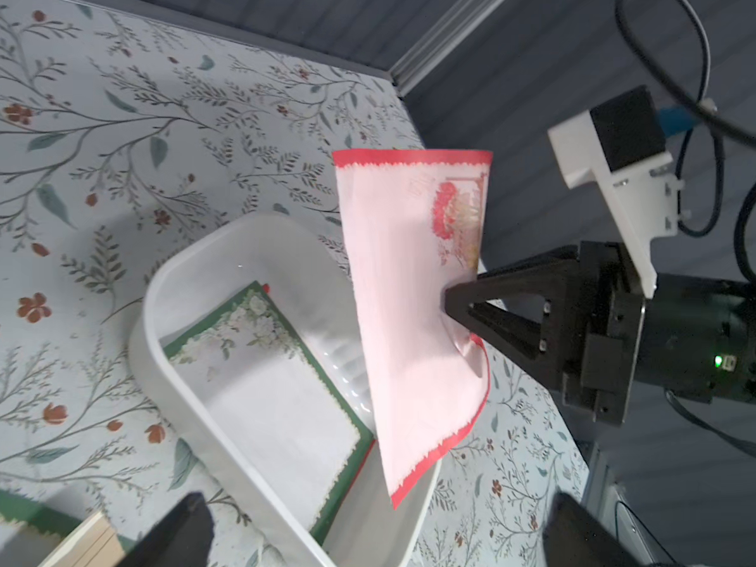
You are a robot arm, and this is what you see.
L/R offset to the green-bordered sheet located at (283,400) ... 0.074 m to the left
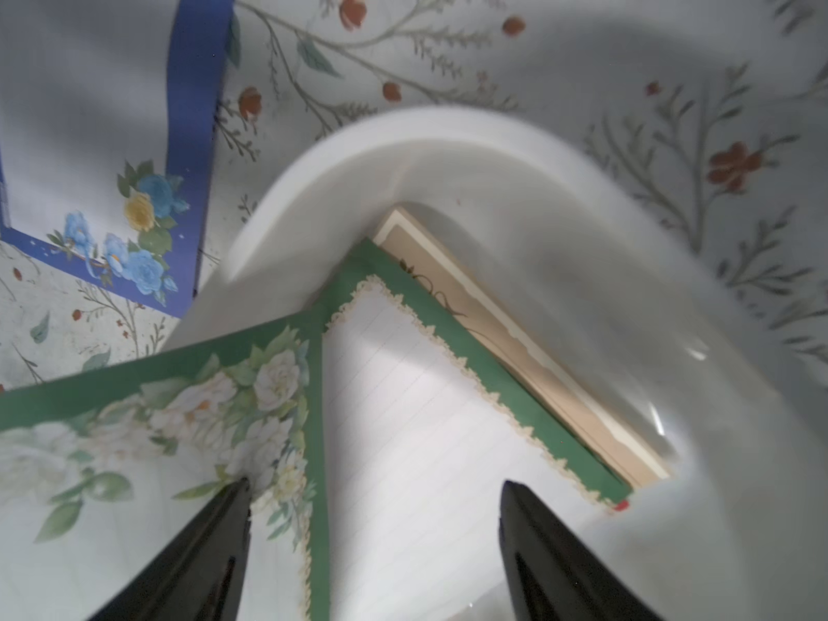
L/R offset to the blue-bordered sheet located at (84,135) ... 0.147 m to the left
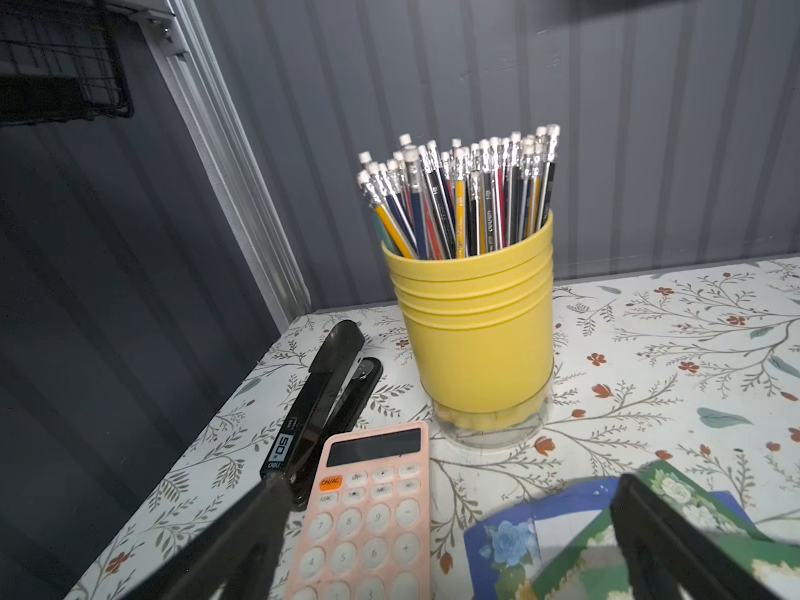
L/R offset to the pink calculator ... 0.052 m to the left
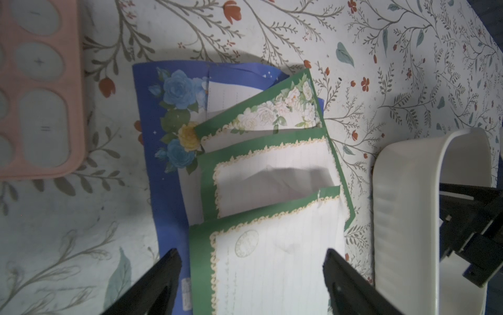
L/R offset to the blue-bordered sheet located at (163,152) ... 0.057 m to the left
